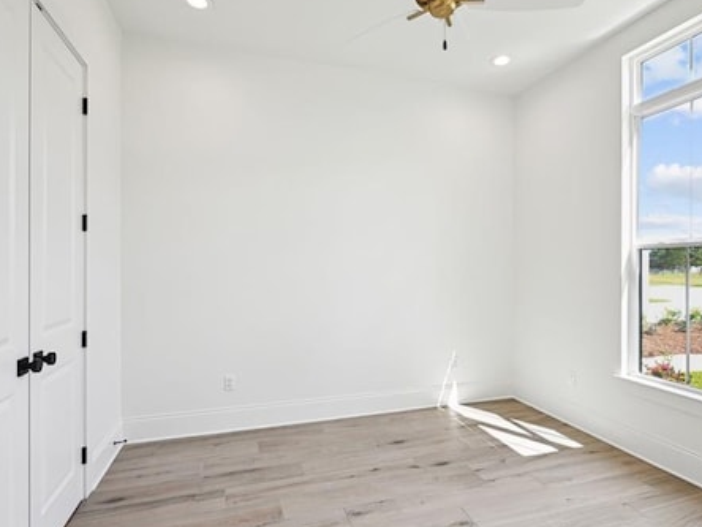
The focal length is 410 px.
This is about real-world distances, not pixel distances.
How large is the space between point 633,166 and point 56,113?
366cm

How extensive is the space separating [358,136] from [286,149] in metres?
0.65

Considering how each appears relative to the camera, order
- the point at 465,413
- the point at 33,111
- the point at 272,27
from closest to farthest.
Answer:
1. the point at 33,111
2. the point at 272,27
3. the point at 465,413

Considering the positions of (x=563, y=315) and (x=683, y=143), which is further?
(x=563, y=315)

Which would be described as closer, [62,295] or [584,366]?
[62,295]

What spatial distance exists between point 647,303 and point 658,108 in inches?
54.3

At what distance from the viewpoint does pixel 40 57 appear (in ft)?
6.29

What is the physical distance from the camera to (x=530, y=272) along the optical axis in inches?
154

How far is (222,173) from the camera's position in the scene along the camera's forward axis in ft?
10.9

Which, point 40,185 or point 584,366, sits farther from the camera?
point 584,366

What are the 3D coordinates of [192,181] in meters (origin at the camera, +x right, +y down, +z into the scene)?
(-1.23, -0.64, 3.27)

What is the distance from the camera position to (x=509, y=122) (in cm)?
413

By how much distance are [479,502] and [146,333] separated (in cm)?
257

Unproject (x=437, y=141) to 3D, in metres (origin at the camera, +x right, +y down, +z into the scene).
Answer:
(0.83, -1.17, 3.90)

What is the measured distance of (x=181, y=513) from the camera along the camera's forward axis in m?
2.28

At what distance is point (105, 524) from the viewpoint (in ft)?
7.19

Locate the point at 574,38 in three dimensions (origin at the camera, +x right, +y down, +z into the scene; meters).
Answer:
(1.72, -1.73, 3.08)

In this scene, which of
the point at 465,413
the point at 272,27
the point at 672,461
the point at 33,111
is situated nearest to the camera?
the point at 33,111

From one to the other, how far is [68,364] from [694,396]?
3643 millimetres

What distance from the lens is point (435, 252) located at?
390 centimetres

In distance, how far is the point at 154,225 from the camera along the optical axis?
3.19 meters

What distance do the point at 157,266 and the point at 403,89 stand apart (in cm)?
263

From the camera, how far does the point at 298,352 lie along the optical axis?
3501 millimetres
